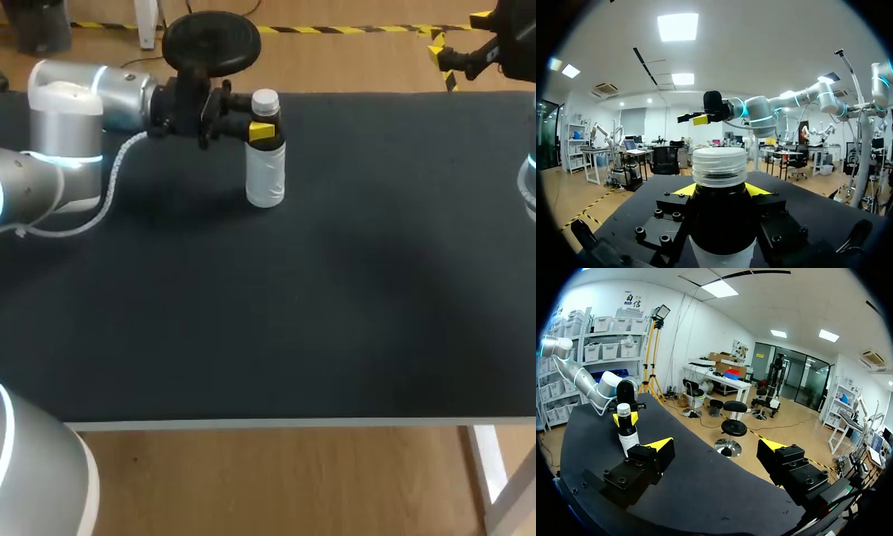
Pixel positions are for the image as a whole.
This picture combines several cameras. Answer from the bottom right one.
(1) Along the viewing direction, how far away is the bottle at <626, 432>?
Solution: It's 0.23 meters away.
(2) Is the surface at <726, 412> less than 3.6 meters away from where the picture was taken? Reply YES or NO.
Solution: YES
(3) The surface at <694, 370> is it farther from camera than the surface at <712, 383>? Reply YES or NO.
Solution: NO
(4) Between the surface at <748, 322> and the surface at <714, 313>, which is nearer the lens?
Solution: the surface at <714, 313>
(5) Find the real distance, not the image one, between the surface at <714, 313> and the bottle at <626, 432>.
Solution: 3.43 meters or so.
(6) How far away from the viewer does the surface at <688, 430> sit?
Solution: Around 0.52 meters.
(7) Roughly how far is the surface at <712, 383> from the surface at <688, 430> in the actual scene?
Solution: It's about 2.80 meters.
